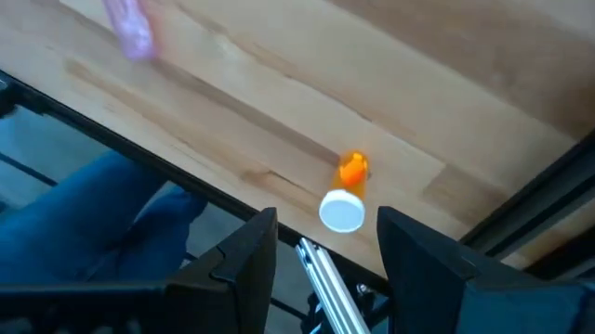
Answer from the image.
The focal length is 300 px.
the orange bottle at (341, 211) lateral offset from jaws: Right by 13 mm
